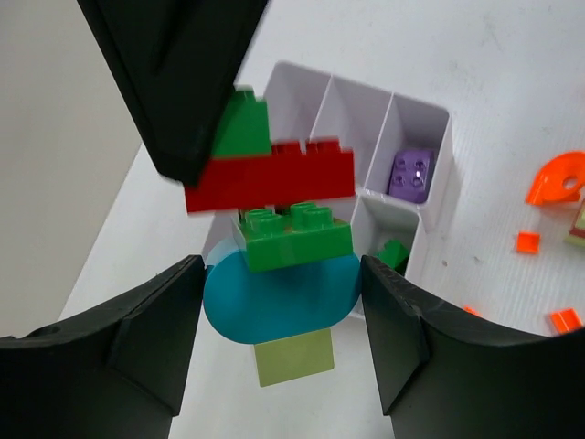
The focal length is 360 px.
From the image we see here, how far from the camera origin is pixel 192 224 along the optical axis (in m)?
0.477

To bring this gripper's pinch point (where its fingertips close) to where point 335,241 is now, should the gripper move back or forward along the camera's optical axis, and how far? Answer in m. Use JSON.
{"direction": "back", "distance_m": 0.036}

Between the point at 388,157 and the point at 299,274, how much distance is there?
22.9cm

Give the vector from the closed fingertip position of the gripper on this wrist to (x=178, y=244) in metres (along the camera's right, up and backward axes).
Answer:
(-0.149, -0.010, -0.327)

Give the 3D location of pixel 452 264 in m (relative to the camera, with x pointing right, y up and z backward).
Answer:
(0.145, -0.037, -0.328)

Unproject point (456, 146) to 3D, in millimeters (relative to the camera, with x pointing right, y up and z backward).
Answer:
(164, 79, -362)

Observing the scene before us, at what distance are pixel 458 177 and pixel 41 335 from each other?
358 mm

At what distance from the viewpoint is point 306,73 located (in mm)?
320

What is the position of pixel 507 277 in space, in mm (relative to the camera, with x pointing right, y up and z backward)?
(183, -46, -306)

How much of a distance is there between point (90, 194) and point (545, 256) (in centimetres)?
56.4

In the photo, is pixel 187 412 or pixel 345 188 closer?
pixel 345 188

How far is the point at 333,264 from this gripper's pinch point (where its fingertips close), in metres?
0.025

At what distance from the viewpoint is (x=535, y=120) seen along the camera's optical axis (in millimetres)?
338

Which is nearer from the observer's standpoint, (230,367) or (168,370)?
(168,370)

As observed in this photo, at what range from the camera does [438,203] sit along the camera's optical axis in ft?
1.085

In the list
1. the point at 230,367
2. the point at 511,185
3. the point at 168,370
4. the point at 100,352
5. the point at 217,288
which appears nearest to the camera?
the point at 100,352

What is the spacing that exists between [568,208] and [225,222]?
29.2cm

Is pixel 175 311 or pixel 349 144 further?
pixel 349 144

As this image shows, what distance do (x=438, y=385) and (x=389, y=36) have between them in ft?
1.530

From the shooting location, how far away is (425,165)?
0.323m

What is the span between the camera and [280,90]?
325 millimetres

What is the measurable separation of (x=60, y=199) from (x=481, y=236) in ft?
1.712

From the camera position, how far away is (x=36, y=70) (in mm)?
429

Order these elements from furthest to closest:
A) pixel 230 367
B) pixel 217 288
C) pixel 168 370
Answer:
pixel 230 367
pixel 217 288
pixel 168 370

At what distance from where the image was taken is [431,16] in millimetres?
424

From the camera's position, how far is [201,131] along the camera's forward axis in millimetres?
114

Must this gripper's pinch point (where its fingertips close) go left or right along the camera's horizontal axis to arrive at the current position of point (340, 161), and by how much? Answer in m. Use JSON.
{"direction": "right", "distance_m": 0.022}
